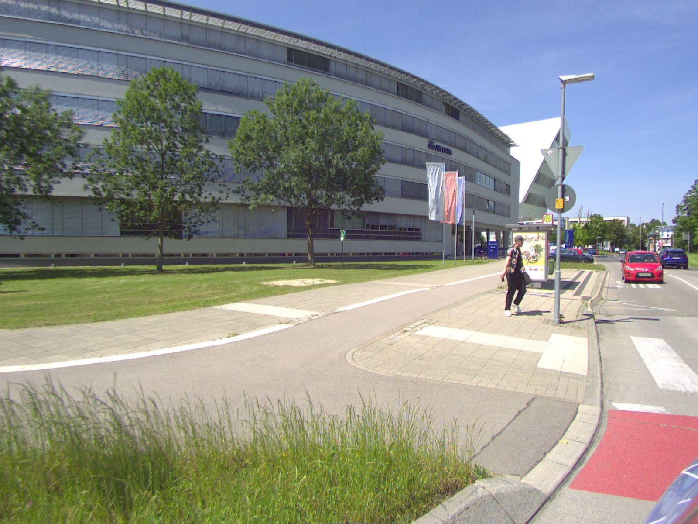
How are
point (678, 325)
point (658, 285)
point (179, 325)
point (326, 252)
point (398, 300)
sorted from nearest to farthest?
point (179, 325), point (678, 325), point (398, 300), point (658, 285), point (326, 252)

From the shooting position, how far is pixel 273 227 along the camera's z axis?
36.2 meters

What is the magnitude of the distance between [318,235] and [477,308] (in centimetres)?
2901

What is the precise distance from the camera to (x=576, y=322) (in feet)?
30.3

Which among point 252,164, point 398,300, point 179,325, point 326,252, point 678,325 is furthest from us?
point 326,252

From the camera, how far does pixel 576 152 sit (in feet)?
29.4

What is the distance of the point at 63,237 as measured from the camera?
1186 inches

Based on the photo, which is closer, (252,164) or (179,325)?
(179,325)

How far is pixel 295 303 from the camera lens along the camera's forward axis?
34.4ft

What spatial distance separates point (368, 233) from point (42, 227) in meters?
25.9

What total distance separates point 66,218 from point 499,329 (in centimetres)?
3188

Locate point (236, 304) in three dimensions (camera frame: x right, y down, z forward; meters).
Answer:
(-2.66, 0.97, 10.25)

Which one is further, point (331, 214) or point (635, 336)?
point (331, 214)

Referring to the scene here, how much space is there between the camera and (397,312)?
31.2ft

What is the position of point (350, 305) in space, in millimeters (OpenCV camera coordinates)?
(39, 1015, 10445)

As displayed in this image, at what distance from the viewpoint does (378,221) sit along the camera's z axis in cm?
4259

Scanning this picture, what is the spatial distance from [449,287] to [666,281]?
496 inches

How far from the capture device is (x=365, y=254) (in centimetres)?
4169

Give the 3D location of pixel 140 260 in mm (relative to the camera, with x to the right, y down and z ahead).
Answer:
(-15332, -74, 31843)

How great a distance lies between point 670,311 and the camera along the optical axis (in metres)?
11.3

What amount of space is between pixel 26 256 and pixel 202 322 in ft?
94.6

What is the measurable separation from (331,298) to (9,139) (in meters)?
18.5

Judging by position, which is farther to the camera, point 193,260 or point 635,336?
point 193,260
